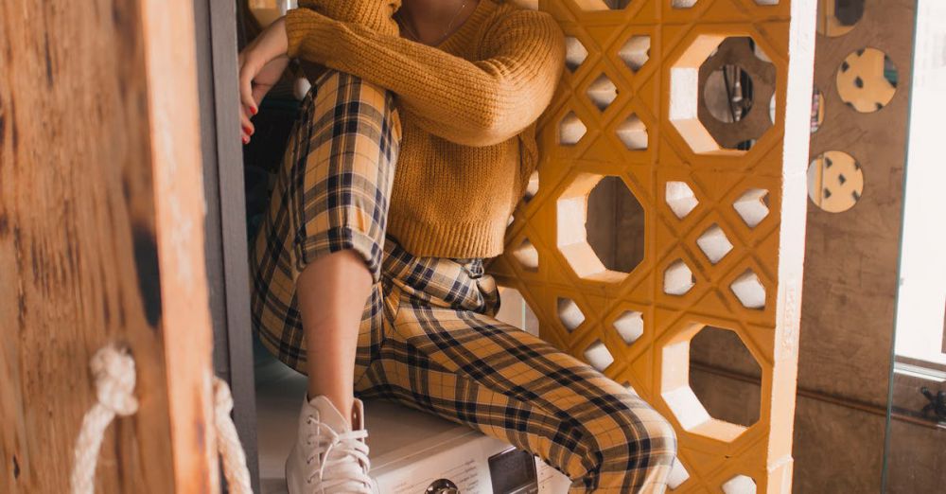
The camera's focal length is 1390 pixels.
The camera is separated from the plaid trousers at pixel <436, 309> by 184.2 centimeters.
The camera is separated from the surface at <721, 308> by 174.6 centimeters.
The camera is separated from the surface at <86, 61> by 100.0 centimeters.
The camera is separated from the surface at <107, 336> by 102.5 centimeters.
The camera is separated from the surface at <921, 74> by 208.8 centimeters.
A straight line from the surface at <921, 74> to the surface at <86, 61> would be 145.1 centimeters long.
